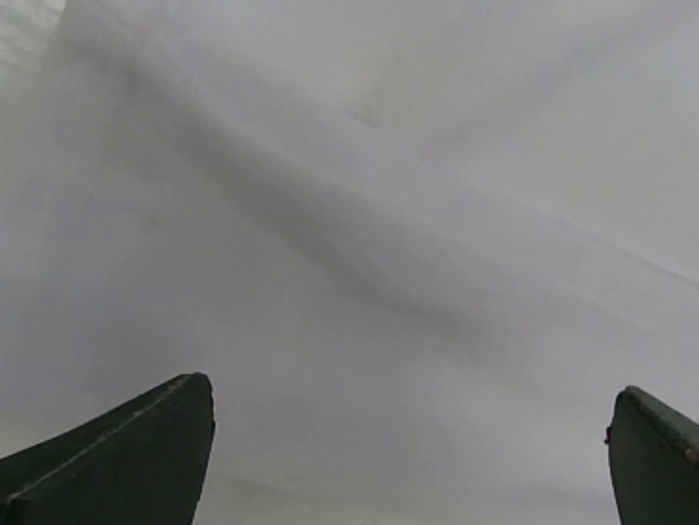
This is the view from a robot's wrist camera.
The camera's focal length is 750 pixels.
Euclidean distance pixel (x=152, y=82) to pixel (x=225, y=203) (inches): 1.3
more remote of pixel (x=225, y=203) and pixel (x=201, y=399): pixel (x=225, y=203)
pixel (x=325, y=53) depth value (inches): 7.7
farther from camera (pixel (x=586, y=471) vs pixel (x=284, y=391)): pixel (x=586, y=471)
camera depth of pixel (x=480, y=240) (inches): 8.7
